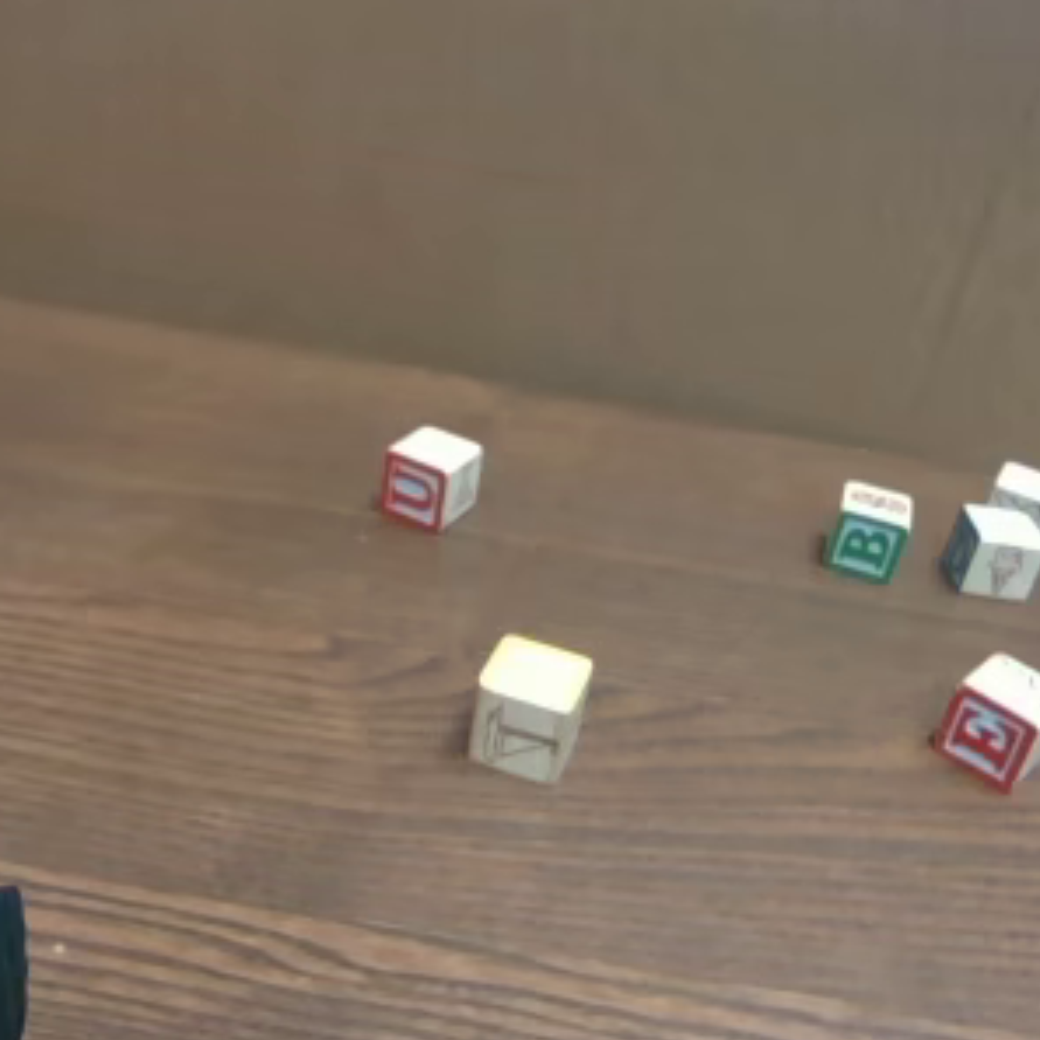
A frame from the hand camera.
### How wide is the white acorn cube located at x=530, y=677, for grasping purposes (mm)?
31 mm.

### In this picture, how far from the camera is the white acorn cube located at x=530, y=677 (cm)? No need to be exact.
35 cm.

